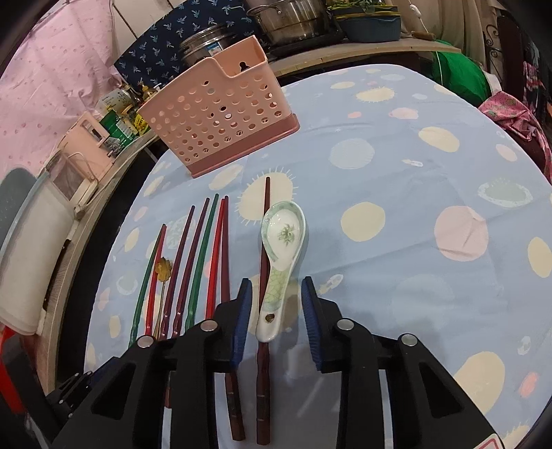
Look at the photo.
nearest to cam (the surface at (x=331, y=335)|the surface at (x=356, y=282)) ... surface at (x=331, y=335)
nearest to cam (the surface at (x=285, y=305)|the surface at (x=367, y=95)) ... surface at (x=285, y=305)
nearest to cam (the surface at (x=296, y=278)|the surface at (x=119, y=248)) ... surface at (x=296, y=278)
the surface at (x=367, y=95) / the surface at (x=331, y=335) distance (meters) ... 0.329
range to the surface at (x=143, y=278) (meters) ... 0.230
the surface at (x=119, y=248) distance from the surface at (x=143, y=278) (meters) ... 0.143
